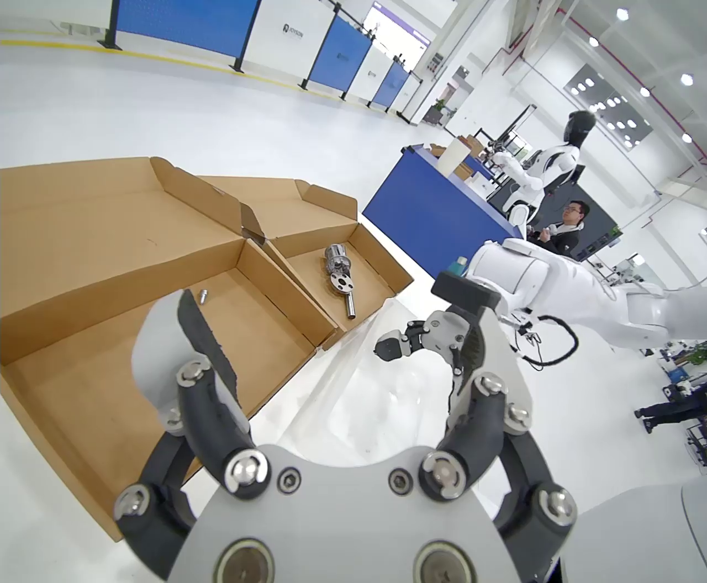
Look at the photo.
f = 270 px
Comparing how far the spot at pixel x=379, y=13 and the spot at pixel x=151, y=110 are from the camera, the nearer is the spot at pixel x=151, y=110.
The spot at pixel x=75, y=391 lies at roughly 25.1 cm from the camera.
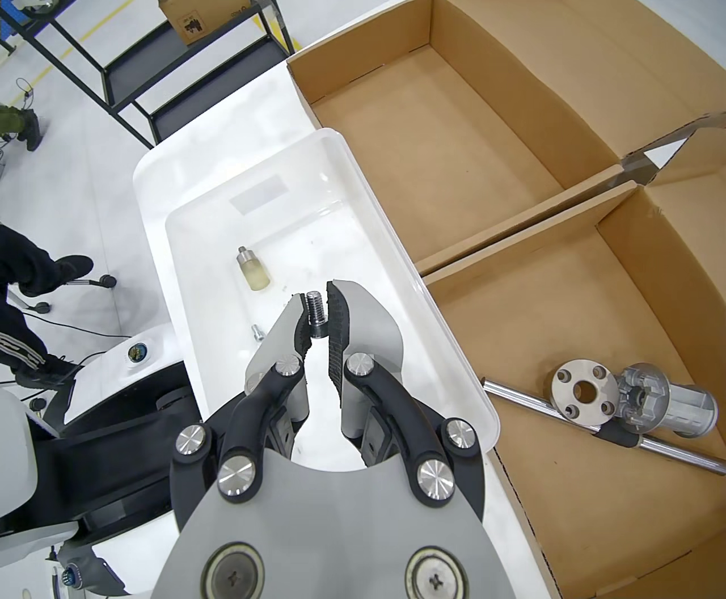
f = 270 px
Comparing how far the spot at pixel x=121, y=544 and the spot at pixel x=555, y=385 are from the camera, the nearer is the spot at pixel x=555, y=385.
The spot at pixel x=528, y=441 lies at roughly 24.4 cm from the camera.
